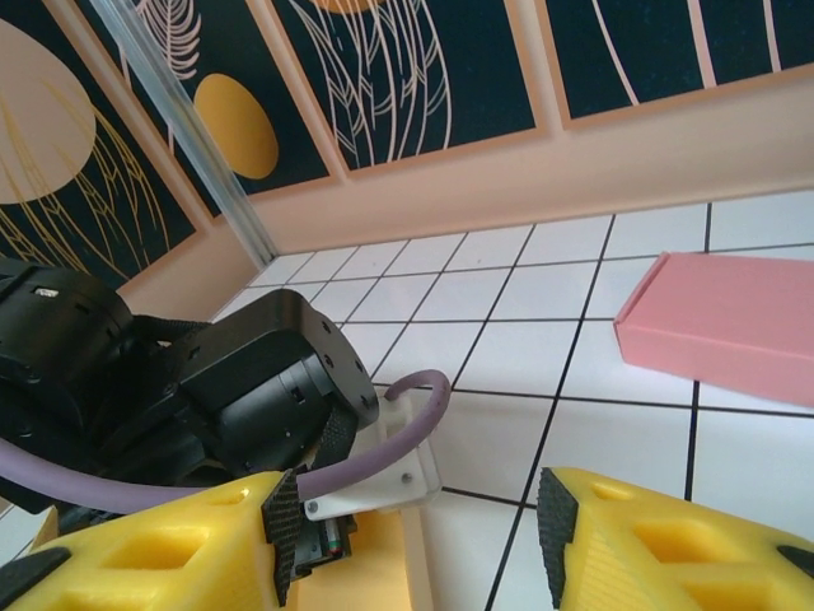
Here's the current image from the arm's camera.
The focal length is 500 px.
sideways offset of the pink box seen at (721, 321) from fingertips (centimeters): right 22.0
gripper advance to level with the pink box seen at (721, 321) (centimeters): 24.5
